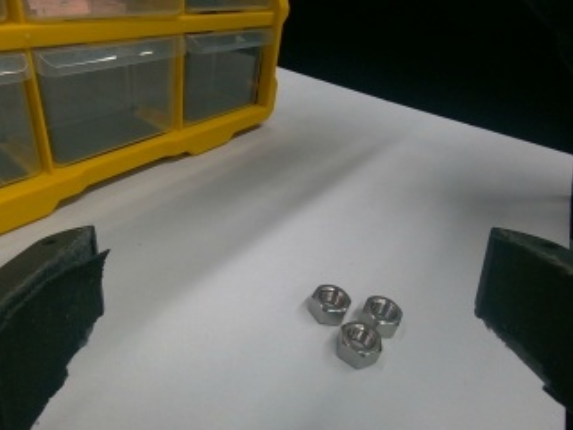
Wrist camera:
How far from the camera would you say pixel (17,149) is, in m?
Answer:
0.234 metres, roughly.
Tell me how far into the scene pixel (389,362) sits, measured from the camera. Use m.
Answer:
Close to 0.215 metres.
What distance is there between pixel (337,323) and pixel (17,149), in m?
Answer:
Roughly 0.226 metres.
